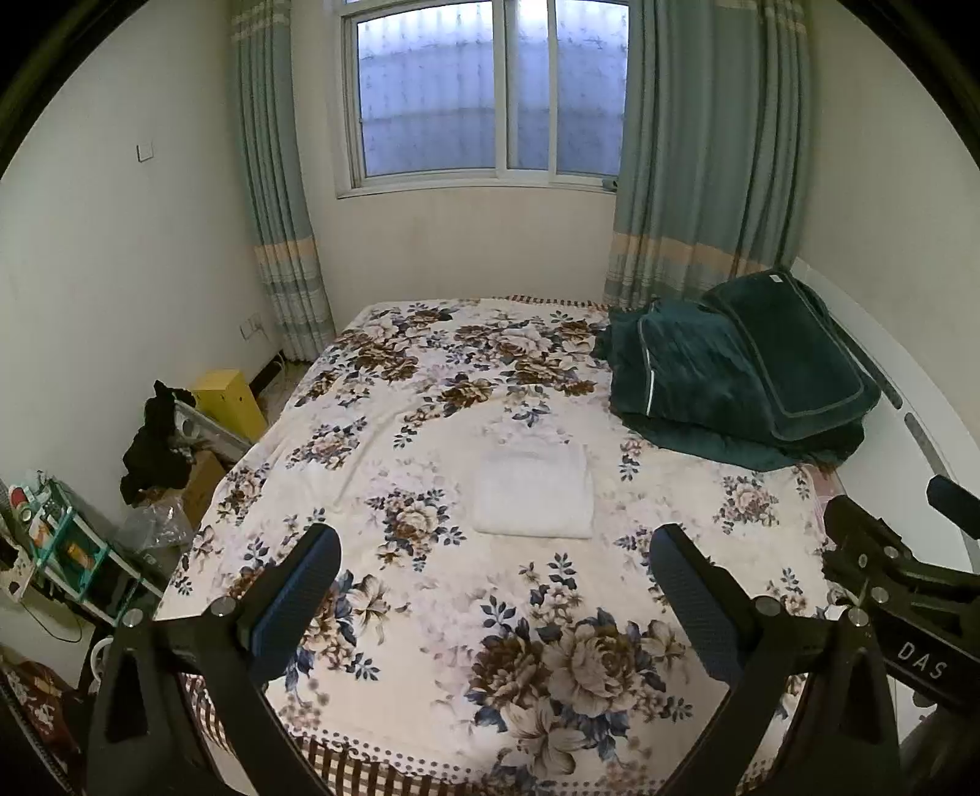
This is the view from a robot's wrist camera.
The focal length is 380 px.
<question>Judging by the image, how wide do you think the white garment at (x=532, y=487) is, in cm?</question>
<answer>28.0 cm</answer>
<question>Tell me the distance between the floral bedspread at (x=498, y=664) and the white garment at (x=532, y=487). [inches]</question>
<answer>15.9 in</answer>
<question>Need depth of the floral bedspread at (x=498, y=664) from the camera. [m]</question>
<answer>0.567 m</answer>
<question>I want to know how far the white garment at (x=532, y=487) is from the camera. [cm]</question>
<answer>84.3 cm</answer>
